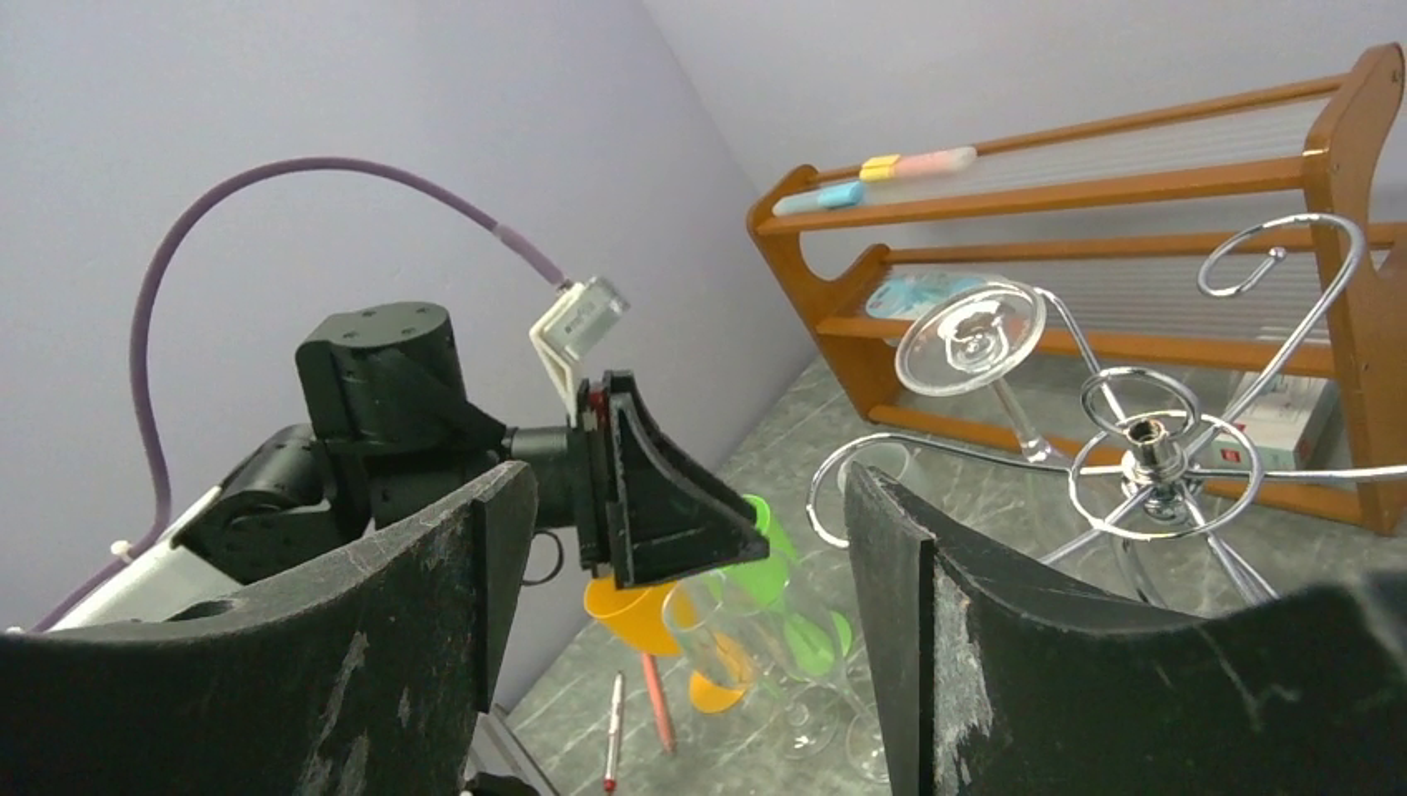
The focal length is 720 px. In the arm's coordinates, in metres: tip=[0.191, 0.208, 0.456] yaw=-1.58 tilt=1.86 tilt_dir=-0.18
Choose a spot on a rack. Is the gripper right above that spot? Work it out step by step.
Rack: pixel (1341, 106)
Spot straight below the gripper: below the picture
Error right in the picture ≈ 0.292 m
Error up in the picture ≈ 0.264 m
Picture right, in the arm's axes = (cos(yaw), sin(yaw)) = (cos(-1.58), sin(-1.58)) = (-0.009, -1.000)
Picture up, in the arm's axes = (-sin(yaw), cos(yaw)) = (1.000, -0.009)
Move = error right × picture right + error up × picture up = 0.292 × (-0.009, -1.000) + 0.264 × (1.000, -0.009) = (0.261, -0.294) m
Goal = tip + move = (0.191, 0.208) + (0.261, -0.294) = (0.452, -0.086) m
Distance to move = √(0.261² + (-0.294)²) = 0.393 m
Lined up (within 0.02 m)? 0.393 ≥ 0.02, so no
